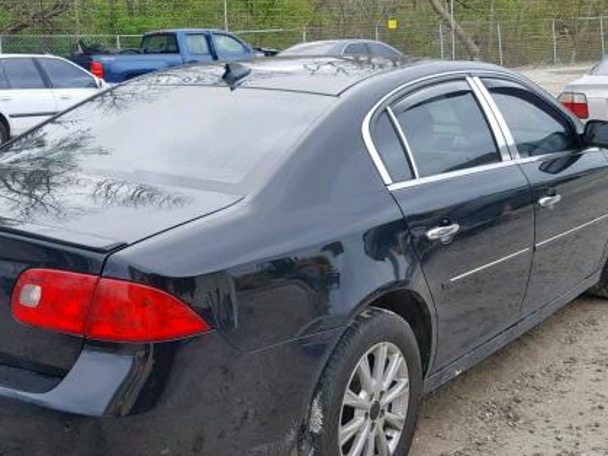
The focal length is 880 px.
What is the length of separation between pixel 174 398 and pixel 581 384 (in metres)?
2.53

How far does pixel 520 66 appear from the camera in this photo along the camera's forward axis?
3305 cm

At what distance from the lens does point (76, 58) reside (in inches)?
696

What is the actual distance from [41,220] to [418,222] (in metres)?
1.39

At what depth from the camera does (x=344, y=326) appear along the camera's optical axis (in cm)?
291

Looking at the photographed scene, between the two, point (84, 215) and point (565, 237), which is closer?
point (84, 215)

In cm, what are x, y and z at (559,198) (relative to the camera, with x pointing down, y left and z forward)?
(-14, -122, 431)

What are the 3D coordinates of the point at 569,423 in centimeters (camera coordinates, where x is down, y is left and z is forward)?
(84, -114, 389)

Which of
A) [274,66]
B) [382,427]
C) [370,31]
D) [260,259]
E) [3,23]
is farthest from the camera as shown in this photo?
[370,31]

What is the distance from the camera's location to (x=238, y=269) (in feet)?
8.54

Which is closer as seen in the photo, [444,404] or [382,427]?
[382,427]

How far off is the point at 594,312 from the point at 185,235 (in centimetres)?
346

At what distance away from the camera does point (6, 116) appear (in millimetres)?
11621

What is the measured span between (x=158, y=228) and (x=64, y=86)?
1024 cm

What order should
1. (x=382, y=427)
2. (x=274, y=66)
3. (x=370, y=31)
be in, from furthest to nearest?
(x=370, y=31), (x=274, y=66), (x=382, y=427)

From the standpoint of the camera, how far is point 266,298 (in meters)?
2.66

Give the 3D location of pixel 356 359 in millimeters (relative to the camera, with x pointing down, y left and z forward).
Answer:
(437, -173, 2952)

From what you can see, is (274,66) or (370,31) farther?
(370,31)

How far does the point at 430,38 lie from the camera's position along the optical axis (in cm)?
3059

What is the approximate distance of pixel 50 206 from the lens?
279 centimetres

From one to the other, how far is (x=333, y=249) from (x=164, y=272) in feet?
2.22

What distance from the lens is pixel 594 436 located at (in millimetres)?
3769

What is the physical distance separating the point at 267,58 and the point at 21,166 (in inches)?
60.1
